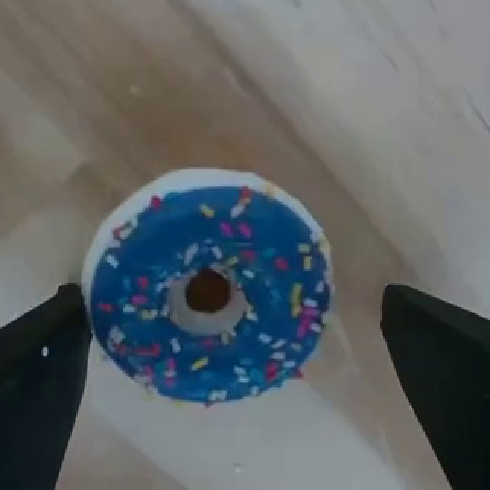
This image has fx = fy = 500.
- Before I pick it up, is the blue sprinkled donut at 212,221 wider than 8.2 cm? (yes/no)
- No.
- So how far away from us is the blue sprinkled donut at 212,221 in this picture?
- Around 80 mm.
